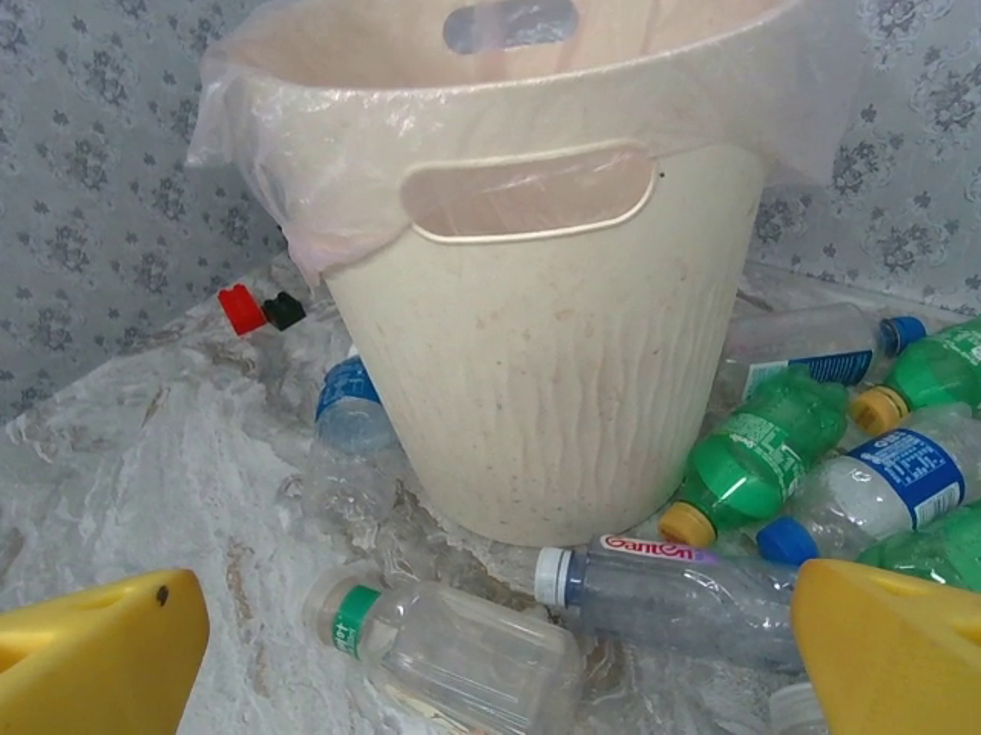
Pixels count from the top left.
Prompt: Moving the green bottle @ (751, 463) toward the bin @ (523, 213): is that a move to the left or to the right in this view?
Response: left

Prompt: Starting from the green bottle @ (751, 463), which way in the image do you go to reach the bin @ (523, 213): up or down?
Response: up

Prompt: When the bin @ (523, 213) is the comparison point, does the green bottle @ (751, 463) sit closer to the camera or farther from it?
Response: farther

